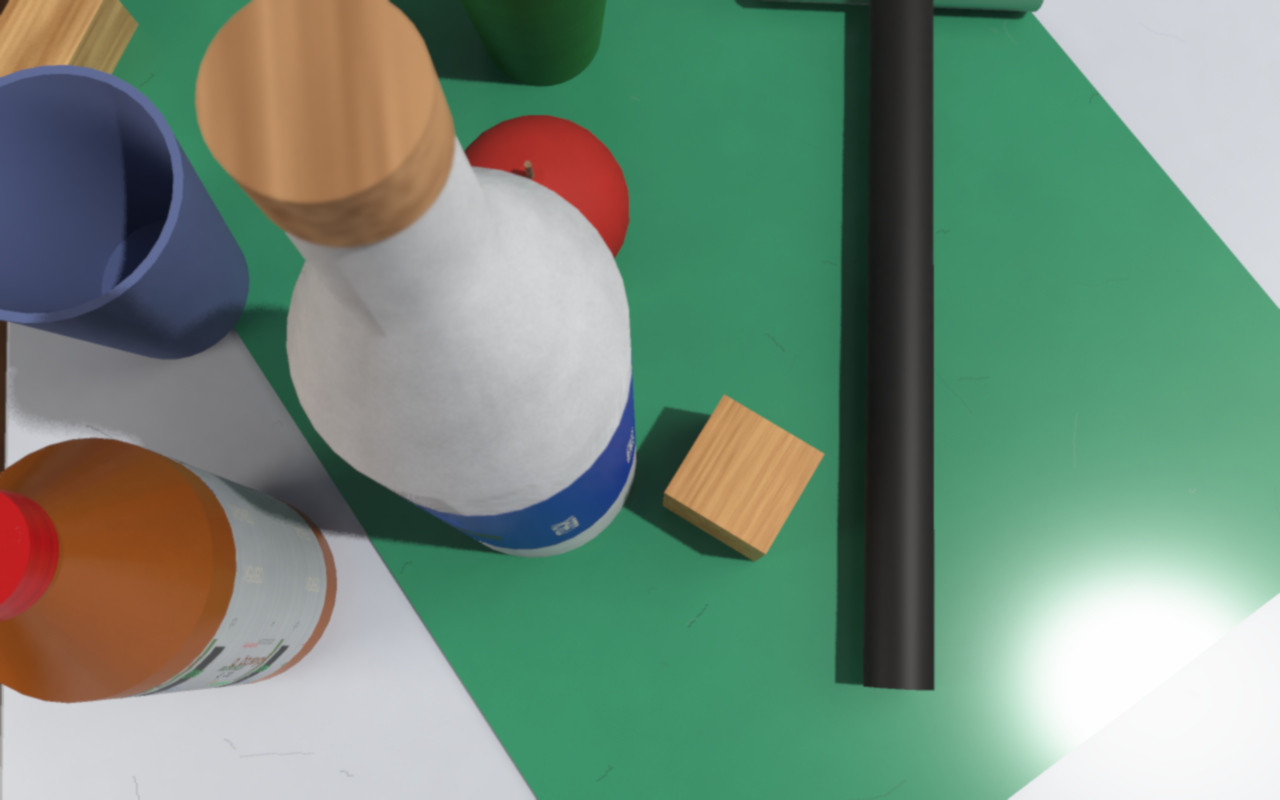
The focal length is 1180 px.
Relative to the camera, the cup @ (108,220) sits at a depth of 0.44m.
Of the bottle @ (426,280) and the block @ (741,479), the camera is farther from the block.
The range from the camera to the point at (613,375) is 0.25m.
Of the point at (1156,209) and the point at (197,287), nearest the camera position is the point at (197,287).
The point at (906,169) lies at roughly 0.44m from the camera.
